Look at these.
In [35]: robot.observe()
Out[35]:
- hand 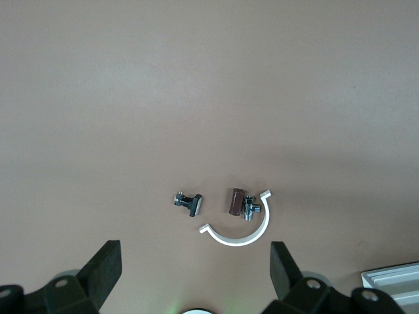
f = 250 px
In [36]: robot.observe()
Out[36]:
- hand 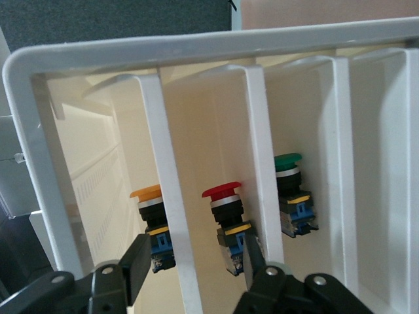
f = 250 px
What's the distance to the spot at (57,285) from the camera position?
About 4.0in.
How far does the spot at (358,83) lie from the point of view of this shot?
The depth is 9.3in.
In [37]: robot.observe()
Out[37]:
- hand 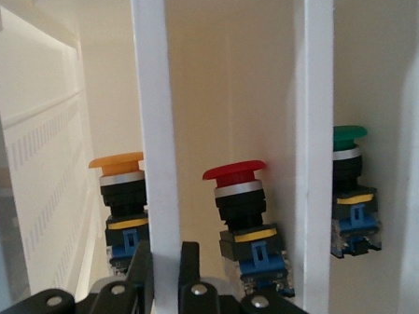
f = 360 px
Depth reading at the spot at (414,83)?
I'd estimate 7.2in.
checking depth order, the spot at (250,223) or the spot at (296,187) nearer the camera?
Closer: the spot at (296,187)
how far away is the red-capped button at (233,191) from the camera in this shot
About 8.3in from the camera.
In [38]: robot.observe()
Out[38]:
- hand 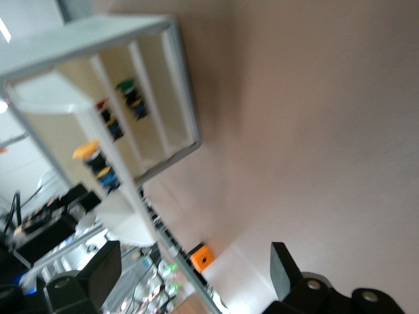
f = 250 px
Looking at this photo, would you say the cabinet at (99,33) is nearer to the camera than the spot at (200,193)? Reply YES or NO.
YES
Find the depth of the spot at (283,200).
About 18.2in from the camera.
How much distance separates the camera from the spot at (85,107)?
Depth: 10.6in.
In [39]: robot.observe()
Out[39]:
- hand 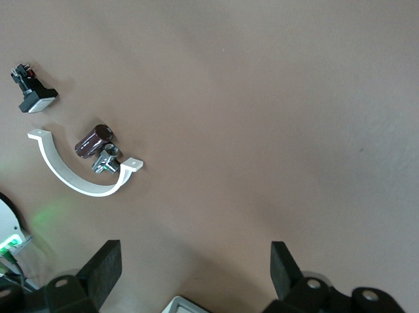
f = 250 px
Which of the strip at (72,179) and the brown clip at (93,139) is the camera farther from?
It would be the strip.
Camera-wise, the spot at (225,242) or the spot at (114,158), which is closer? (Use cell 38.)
The spot at (114,158), I think.
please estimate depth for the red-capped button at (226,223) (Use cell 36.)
9.1in.
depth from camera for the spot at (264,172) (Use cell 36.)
6.9in.
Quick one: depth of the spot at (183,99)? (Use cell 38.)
Its depth is about 20.6in.
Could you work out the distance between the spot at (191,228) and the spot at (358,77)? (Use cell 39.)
Close to 13.1in.
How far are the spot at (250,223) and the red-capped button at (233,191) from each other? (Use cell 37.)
It's about 0.8in.
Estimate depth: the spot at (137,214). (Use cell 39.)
Maybe 18.1in.
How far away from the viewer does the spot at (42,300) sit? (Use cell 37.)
Somewhere near 4.3in.
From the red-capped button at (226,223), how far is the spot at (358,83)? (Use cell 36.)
Roughly 7.1in.
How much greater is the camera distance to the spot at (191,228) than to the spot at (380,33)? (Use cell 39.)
7.6in farther.
